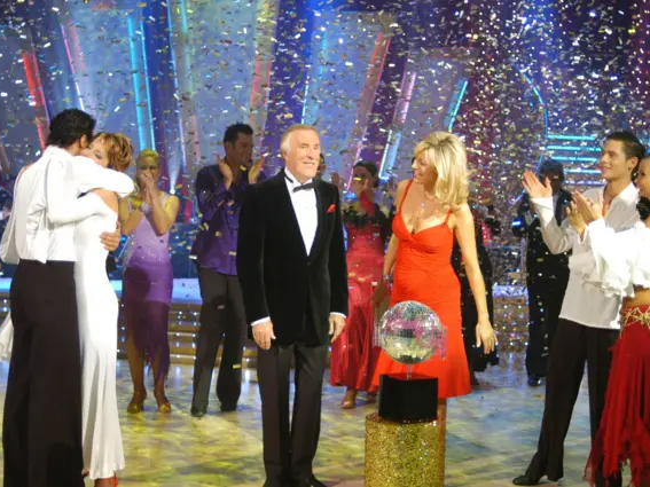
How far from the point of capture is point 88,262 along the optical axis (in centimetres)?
421

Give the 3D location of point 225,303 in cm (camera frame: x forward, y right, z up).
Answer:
(673, -63, -38)

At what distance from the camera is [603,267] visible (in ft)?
13.8

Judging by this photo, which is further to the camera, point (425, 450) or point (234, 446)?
point (234, 446)

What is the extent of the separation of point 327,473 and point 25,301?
1.85 metres

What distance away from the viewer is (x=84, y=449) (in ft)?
14.0

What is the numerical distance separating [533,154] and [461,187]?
7594 millimetres

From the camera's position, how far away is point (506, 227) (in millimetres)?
12049

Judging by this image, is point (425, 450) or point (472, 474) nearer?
point (425, 450)

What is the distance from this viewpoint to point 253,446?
19.0 feet

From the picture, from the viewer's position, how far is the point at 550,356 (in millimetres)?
4958

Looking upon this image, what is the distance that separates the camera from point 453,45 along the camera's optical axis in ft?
41.5

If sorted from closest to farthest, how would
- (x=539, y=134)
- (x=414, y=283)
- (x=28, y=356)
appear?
(x=28, y=356)
(x=414, y=283)
(x=539, y=134)

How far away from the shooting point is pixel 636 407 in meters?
4.43

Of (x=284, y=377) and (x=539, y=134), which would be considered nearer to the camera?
(x=284, y=377)

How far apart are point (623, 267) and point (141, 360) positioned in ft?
11.3

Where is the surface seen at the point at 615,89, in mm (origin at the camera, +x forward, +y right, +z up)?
(12305, 3333, 1765)

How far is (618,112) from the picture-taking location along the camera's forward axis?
12.1 m

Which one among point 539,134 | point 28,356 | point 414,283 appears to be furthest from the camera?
point 539,134

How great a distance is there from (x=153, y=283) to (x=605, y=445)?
317 cm

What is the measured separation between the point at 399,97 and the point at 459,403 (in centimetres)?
632

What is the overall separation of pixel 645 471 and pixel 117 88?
9.67m

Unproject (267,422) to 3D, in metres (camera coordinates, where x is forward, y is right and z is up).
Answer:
(4.68, -0.25, -0.78)
